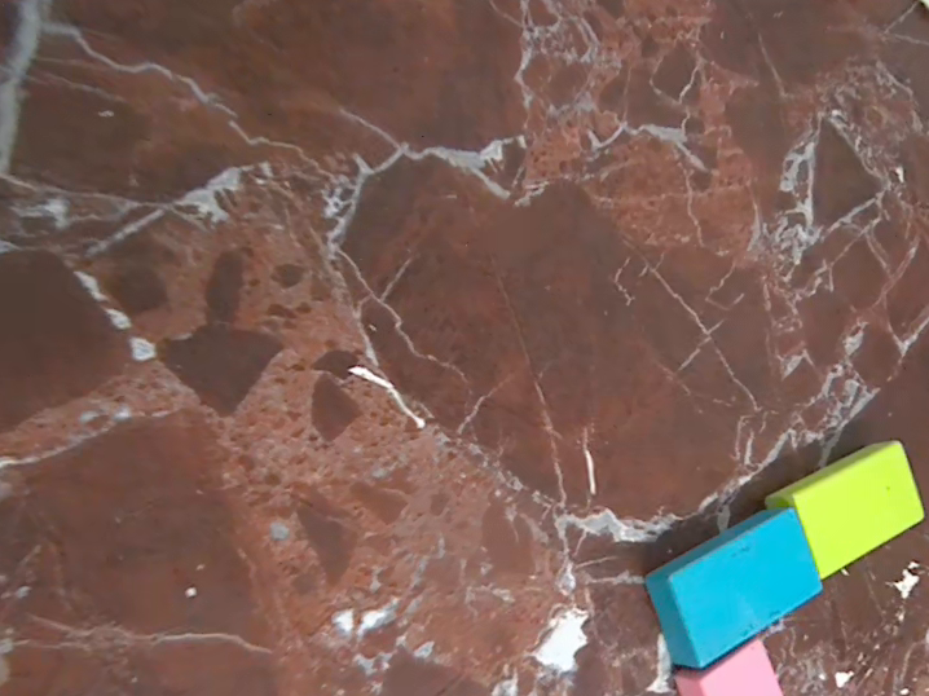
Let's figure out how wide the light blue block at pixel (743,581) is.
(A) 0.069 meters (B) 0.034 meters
B

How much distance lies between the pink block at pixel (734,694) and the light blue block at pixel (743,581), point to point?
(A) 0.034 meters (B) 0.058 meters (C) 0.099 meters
A

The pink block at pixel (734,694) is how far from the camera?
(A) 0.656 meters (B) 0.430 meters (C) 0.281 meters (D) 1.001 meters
C

